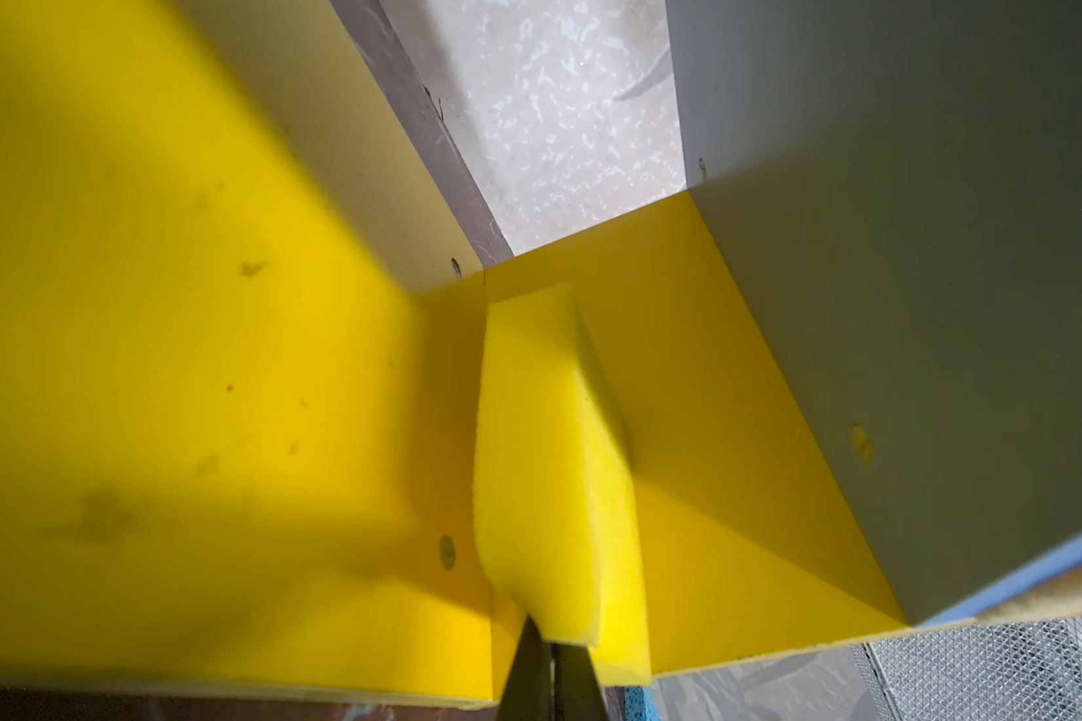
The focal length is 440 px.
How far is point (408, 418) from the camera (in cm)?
13.7
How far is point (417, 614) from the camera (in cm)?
11.5
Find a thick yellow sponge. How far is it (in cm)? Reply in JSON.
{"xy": [551, 469], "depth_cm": 8.9}
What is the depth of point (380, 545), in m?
0.109
